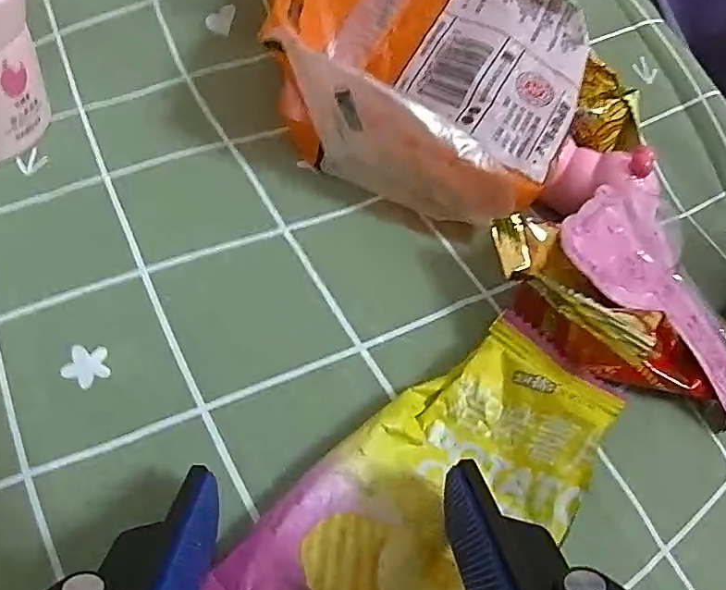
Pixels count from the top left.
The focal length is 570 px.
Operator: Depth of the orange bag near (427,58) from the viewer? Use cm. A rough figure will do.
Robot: About 20 cm
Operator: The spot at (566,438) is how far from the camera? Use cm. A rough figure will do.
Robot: About 14 cm
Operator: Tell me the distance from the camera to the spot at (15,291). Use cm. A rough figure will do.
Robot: About 15 cm
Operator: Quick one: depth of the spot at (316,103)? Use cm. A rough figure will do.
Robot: About 17 cm
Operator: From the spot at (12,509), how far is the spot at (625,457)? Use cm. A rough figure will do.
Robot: About 17 cm
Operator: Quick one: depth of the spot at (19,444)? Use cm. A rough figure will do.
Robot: About 12 cm
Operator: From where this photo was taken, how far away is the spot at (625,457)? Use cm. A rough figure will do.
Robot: About 15 cm
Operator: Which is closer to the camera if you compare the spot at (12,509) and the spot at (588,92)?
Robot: The spot at (12,509)
